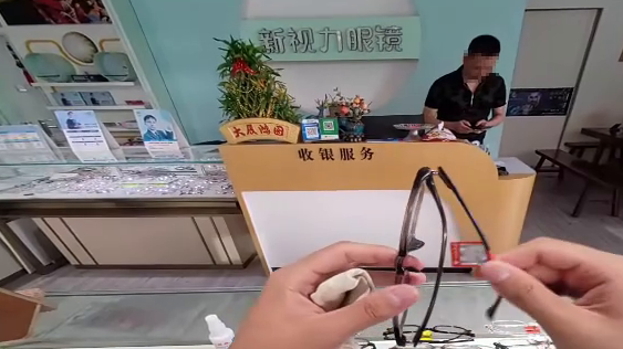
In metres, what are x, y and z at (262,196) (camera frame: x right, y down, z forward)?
(-0.221, 0.144, 1.770)

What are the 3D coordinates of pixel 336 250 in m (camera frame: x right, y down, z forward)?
(0.014, 0.060, 0.212)

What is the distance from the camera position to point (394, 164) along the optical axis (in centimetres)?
160.1

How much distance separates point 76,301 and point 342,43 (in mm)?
2434

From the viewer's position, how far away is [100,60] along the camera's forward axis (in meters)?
3.045

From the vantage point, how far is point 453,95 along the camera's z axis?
7.094 ft

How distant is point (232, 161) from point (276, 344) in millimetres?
1674

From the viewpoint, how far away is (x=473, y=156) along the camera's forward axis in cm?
154.8

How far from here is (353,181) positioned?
168.1 cm

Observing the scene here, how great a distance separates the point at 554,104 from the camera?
13.214 feet

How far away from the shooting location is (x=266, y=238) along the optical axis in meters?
1.852

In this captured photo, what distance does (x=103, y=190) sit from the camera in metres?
2.299

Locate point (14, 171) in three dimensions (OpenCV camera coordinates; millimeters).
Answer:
(-1916, 48, 2967)

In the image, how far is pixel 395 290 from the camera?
0.591 feet
